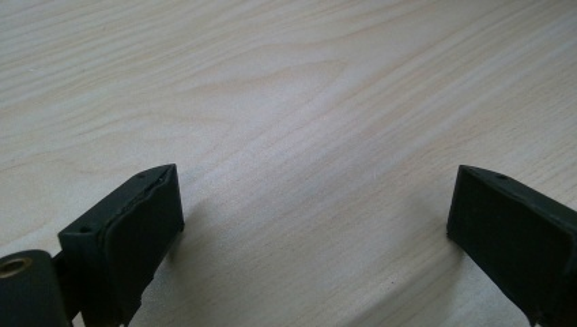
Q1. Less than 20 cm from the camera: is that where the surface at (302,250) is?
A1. Yes.

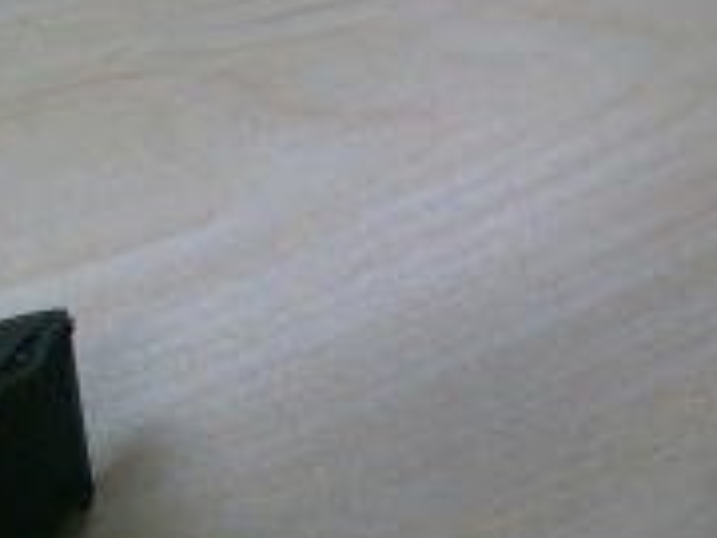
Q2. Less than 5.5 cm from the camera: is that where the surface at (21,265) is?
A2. No.

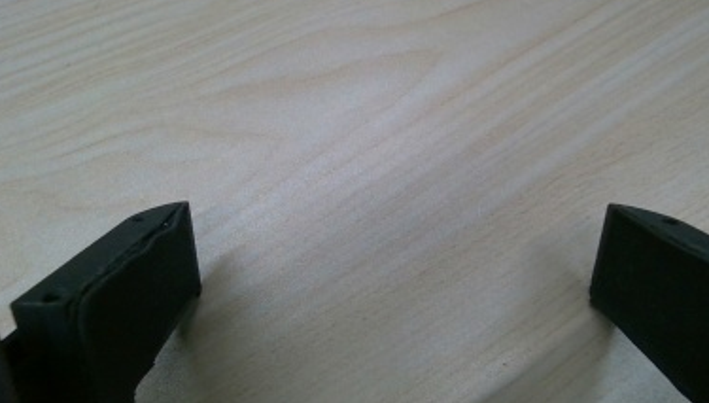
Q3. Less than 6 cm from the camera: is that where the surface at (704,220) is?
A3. No.

